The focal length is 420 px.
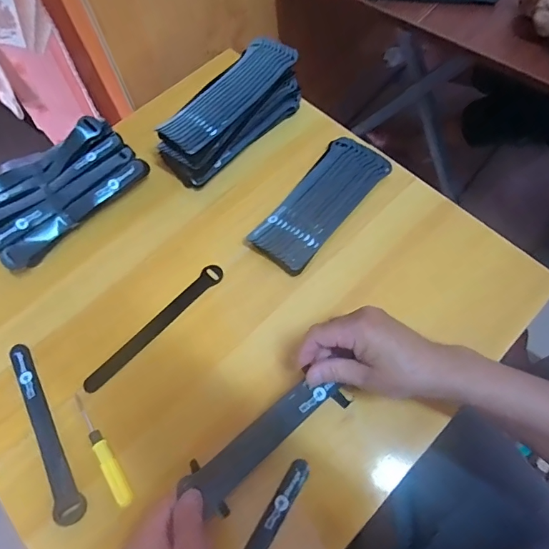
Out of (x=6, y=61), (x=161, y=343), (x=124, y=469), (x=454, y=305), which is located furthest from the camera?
(x=6, y=61)

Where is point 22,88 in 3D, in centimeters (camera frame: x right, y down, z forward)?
(-40.3, -29.7, 66.4)

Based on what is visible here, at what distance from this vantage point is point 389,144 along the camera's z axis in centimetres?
111.5

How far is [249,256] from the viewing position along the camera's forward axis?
0.51 meters

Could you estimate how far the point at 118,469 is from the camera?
0.41 m

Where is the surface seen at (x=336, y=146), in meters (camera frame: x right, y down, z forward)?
(0.083, -0.172, 0.556)

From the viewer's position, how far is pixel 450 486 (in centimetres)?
49.7

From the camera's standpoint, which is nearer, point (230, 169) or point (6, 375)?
point (6, 375)

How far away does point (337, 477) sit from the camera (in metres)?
0.77

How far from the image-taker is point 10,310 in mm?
492

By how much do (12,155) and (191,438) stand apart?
164.0 cm

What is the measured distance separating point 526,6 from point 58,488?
864 millimetres

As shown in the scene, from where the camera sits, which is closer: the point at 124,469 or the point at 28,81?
the point at 124,469

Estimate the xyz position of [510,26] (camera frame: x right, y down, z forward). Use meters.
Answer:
(0.355, -0.374, 0.626)

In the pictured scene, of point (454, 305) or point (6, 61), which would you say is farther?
point (6, 61)

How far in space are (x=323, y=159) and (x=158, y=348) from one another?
318mm

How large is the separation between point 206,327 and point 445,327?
32.0 centimetres

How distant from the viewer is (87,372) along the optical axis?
0.47m

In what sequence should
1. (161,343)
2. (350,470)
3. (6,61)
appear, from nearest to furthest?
(161,343)
(6,61)
(350,470)

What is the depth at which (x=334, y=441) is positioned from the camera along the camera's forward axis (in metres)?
0.78

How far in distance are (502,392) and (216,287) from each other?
0.31m

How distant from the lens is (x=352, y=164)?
54.2 cm

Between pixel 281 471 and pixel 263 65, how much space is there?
0.70m
